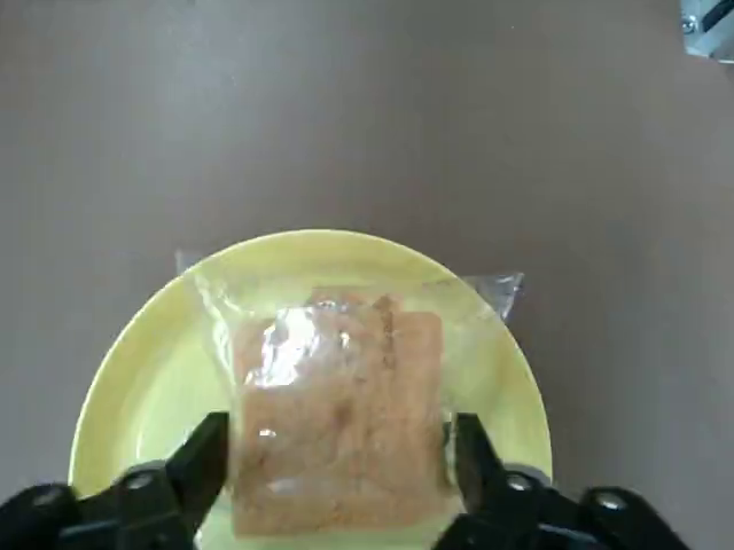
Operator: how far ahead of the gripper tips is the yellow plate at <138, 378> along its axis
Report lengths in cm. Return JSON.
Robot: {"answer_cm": 2.4}
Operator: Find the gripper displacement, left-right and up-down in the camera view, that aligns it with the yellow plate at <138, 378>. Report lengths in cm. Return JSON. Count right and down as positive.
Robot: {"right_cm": -8.6, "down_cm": -0.8}
